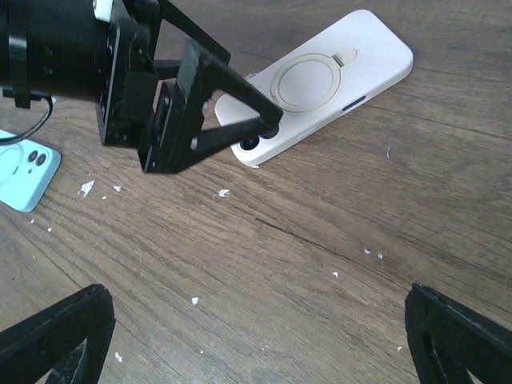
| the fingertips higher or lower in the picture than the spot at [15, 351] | Higher. |
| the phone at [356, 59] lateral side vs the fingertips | Right. |
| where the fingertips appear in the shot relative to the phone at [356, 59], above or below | Below. |
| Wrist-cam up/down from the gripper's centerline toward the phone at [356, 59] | Up. |
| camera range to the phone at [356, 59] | 23.8 cm. |
